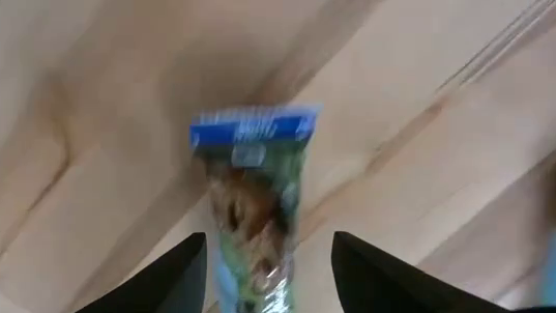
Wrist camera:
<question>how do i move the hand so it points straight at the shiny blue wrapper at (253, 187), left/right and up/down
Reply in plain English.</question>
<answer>The move is 0.2 in to the left and 0.6 in up.</answer>
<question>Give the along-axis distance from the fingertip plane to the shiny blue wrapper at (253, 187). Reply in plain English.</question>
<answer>The shiny blue wrapper at (253, 187) is 0.6 in ahead.</answer>
